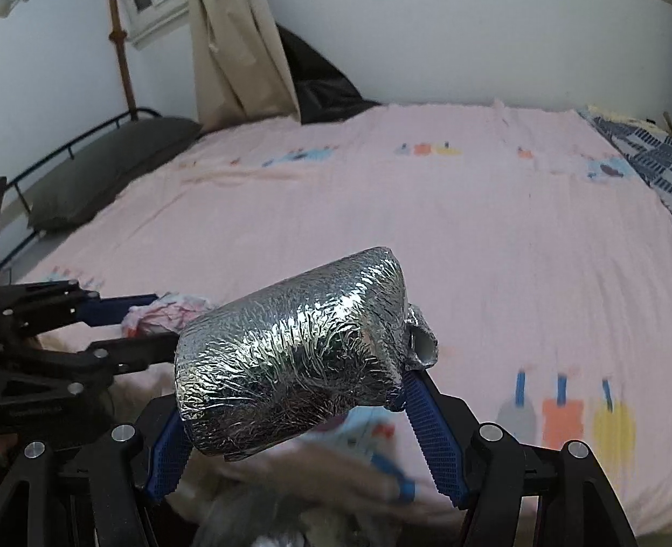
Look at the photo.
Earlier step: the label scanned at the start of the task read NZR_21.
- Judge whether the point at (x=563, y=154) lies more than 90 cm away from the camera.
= no
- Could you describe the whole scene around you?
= I am facing a bed spread with a pale pink cover that has small colourful prints, with a dark grey pillow by a black metal rail on the left and a patterned dark cloth on the right. A beige curtain hangs near the pale wall at the back. In the foreground, black grippers with blue pads hold a shiny silver foil bundle and a crumpled pink-and-white piece.
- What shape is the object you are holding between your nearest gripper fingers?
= Roughly cylindrical
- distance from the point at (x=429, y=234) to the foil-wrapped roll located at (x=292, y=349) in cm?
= 28.8
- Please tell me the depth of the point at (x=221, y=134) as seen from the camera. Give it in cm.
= 98.7
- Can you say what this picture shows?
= A gripper with blue finger pads holds a foil-wrapped roll above a bed with a pale pink cover, while another gripper at the left holds a crumpled pink-and-white item.
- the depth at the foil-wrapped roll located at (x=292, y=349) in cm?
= 8.7
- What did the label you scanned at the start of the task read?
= The label read NZR_21.
